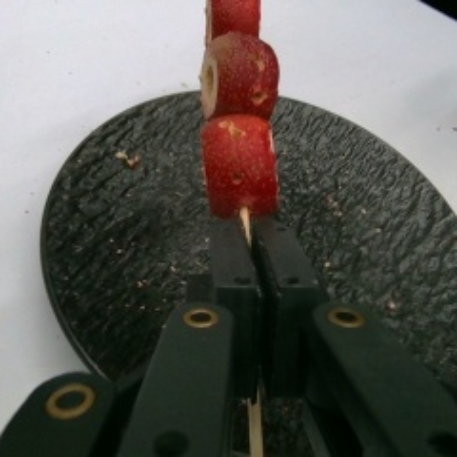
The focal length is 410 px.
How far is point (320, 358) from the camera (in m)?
0.067
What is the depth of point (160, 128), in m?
0.233
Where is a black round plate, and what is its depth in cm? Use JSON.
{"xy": [368, 214], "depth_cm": 22.5}
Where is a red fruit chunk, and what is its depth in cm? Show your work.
Position in the image: (235, 136)
Opposite edges: (236, 114), (243, 205)
Span in pixels = √((243 − 236)² + (205 − 114)²) = 91 px
Real span ≈ 2.5 cm
Distance = focal length × real span ÷ span in pixels = 410 × 2.5 ÷ 91 = 11.3 cm
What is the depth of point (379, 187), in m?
0.234
